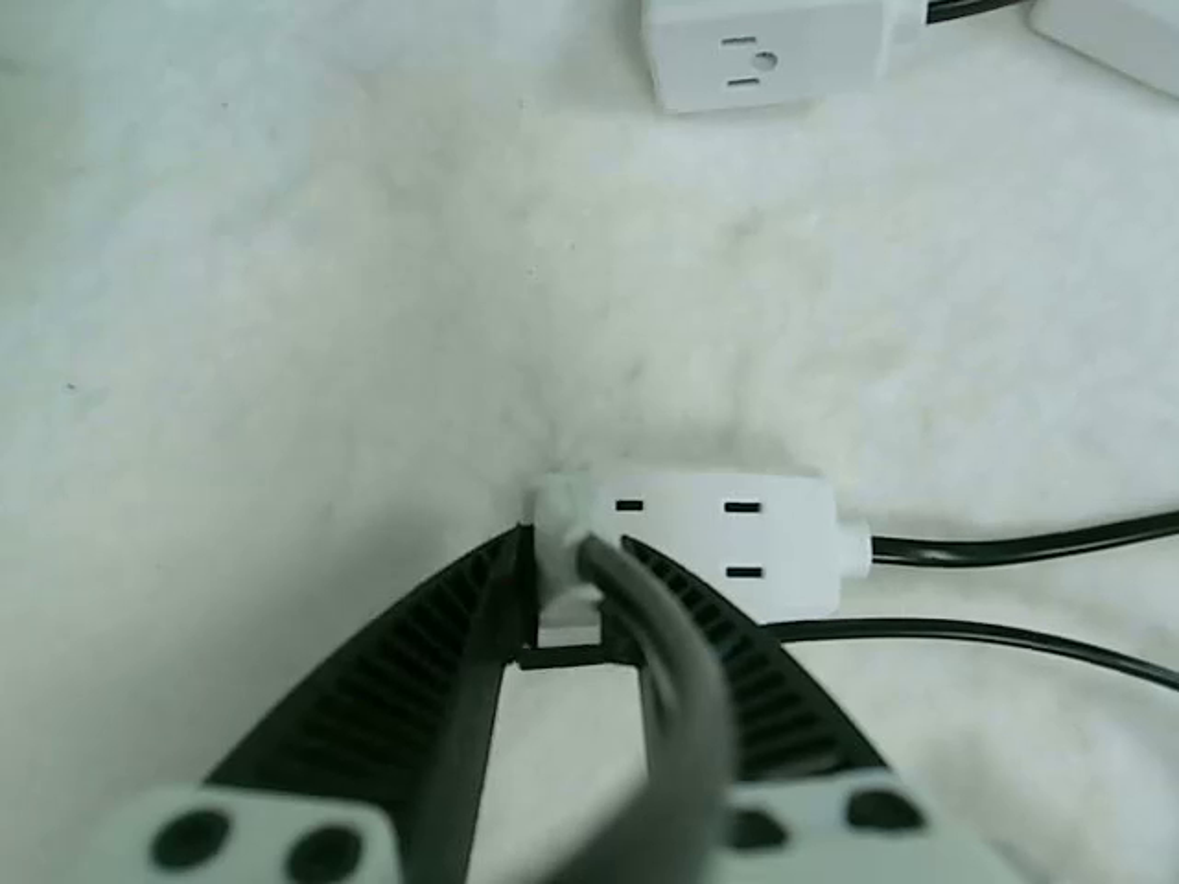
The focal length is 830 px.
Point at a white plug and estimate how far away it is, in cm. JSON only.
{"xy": [723, 54], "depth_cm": 19.0}
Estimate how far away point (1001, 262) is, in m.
0.196
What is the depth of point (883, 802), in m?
0.078
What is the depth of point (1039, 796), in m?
0.169
